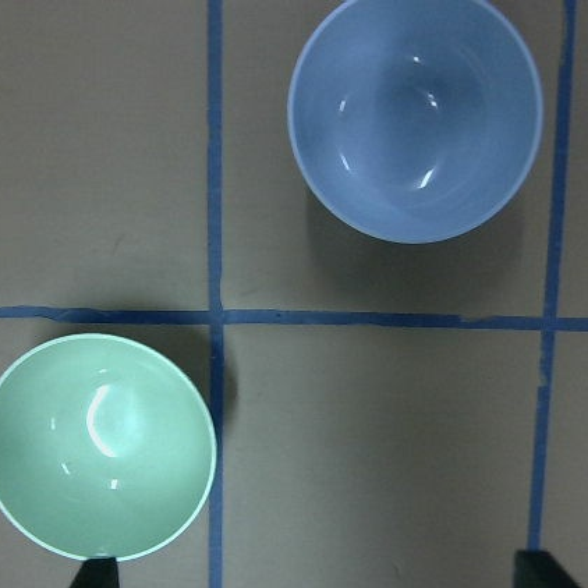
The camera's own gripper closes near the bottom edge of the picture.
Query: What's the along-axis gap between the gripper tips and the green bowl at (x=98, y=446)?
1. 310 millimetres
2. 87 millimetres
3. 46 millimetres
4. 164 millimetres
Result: 1
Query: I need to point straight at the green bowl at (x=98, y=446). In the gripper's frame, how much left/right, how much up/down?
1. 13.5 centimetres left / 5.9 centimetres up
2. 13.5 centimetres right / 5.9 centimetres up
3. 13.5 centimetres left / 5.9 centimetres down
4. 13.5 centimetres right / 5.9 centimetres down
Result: 3
